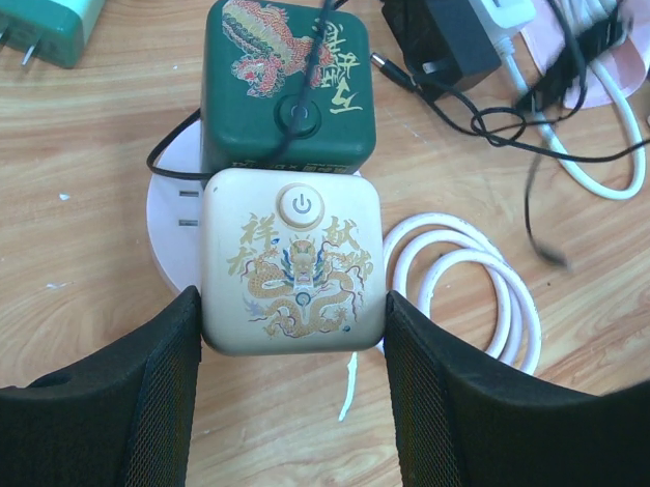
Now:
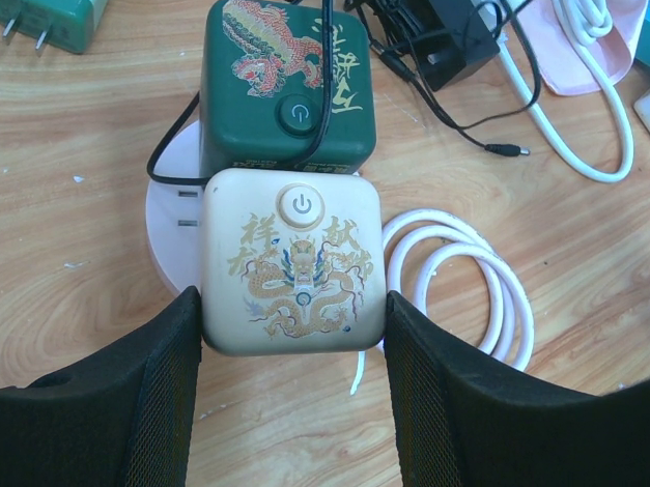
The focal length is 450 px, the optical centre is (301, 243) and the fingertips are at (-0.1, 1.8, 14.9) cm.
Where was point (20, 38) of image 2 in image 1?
[8, 53]
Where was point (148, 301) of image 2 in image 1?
[132, 322]
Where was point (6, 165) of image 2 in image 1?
out of view
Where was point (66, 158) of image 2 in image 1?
[53, 175]
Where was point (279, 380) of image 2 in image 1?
[265, 405]
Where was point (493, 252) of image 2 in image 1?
[504, 260]
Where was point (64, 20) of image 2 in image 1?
[52, 35]
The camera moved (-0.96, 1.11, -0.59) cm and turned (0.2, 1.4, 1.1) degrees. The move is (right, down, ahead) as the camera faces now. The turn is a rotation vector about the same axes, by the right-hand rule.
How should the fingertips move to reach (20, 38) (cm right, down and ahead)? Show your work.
Same point in image 1: (8, 53)
Lens distortion: small
Without the rotation = (8, 53) rotated by (-0.2, -1.4, -1.1) degrees = (-11, 58)
Shift in x = -11 − 20 = -31 px
Pixels from centre = -11 − 301 = -312 px
Depth = (focal length × move right − pixels from centre × move ahead) ÷ shift = (450 × (-0.96) − (-312) × (-0.59)) ÷ (-31) = (-432 − 184.08) ÷ (-31) = -616.08 ÷ (-31) = 19.9 cm
Right of the camera ≈ -12.6 cm
Down from the camera ≈ -9.2 cm
From the fingertips = (right, down, depth) − fingertips = (-12.6, -9.2, 19.9) − (-0.1, 1.8, 14.9) = (-12.5, -11.0, 5.0) cm
Between the fingers? no
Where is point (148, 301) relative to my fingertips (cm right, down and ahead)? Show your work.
Same point in image 1: (132, 322)
Lens distortion: small
Without the rotation = (132, 322) rotated by (-0.2, -1.4, -1.1) degrees = (121, 328)
Shift in x = 121 − 148 = -27 px
Pixels from centre = 121 − 301 = -180 px
Depth = (focal length × move right − pixels from centre × move ahead) ÷ shift = (450 × (-0.96) − (-180) × (-0.59)) ÷ (-27) = (-432 − 106.2) ÷ (-27) = -538.2 ÷ (-27) = 19.9 cm
Right of the camera = (x − centre x) × depth ÷ focal length = (148 − 301) × 19.9 ÷ 450 = -6.8 cm
Down from the camera = (y − centre y) × depth ÷ focal length = (301 − 243) × 19.9 ÷ 450 = 2.6 cm
From the fingertips = (right, down, depth) − fingertips = (-6.8, 2.6, 19.9) − (-0.1, 1.8, 14.9) = (-6.7, 0.8, 5.0) cm
Between the fingers? no
